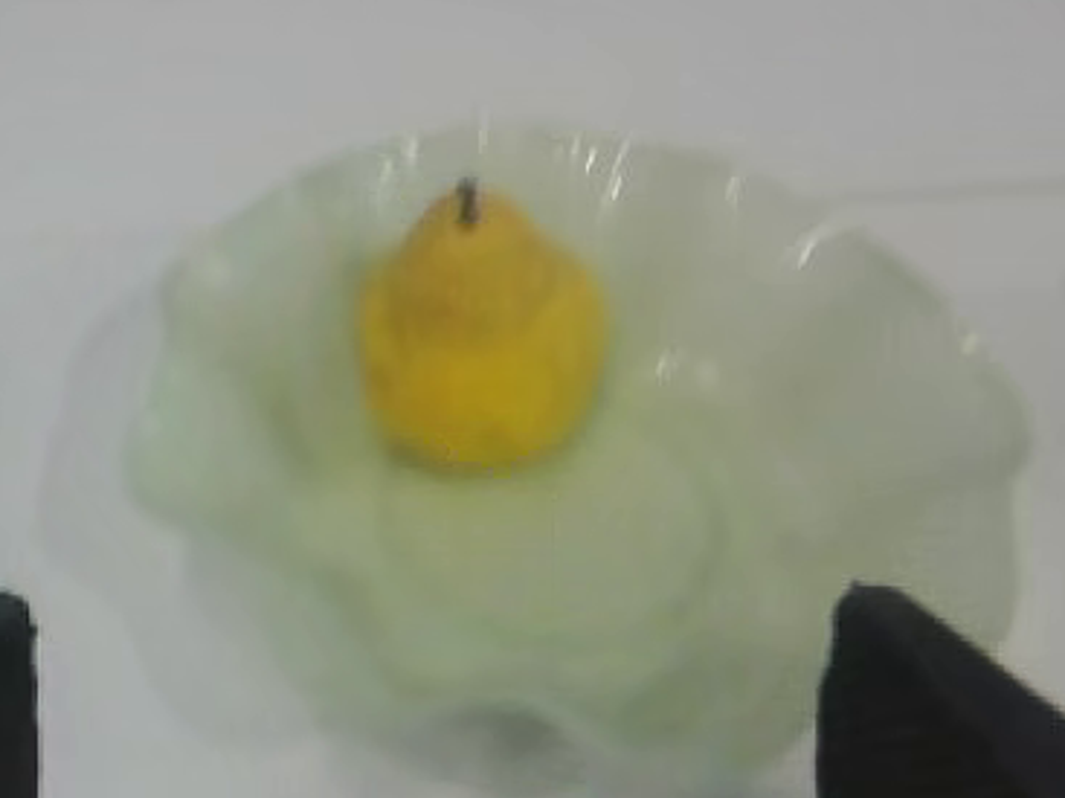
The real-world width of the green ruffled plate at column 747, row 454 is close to 0.225 m.
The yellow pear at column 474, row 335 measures 0.070 m across.
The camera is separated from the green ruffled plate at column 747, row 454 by 0.418 m.
